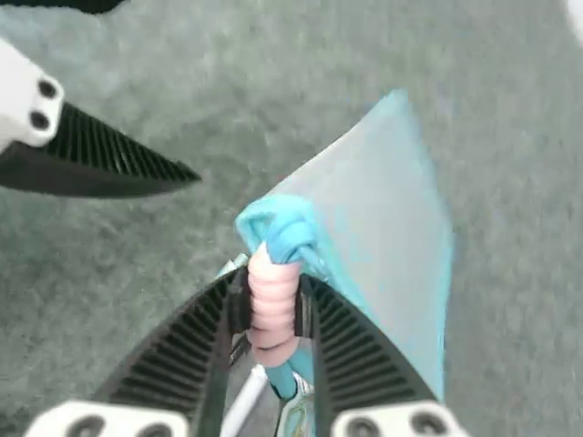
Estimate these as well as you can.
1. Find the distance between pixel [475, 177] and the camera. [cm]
36.1 centimetres.
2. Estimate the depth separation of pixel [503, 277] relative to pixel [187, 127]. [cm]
Pixel [503, 277] sits 4.8 centimetres further back.
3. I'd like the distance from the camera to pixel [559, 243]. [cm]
37.6 centimetres.
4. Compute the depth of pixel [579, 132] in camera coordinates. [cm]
Approximately 38.8 centimetres.
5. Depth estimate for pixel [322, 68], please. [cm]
Somewhere near 34.3 centimetres.
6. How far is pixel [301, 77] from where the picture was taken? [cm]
About 33.8 centimetres.
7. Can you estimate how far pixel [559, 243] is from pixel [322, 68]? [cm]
I'd say 26.4 centimetres.
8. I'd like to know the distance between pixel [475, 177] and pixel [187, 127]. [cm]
approx 24.7 centimetres
